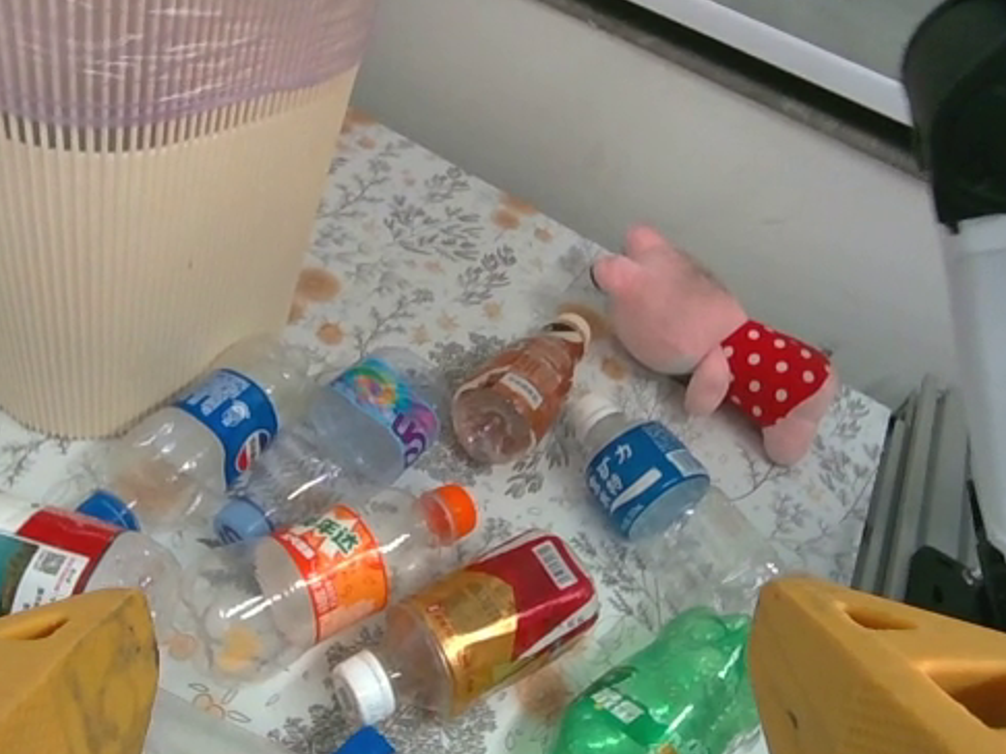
Operator: Would the pink plush toy have to move rightward in the picture to reach its centre?
Robot: no
Operator: When the bin at column 98, row 71 is dragged toward the photo's centre, which side of it leads, right or left?
Robot: right
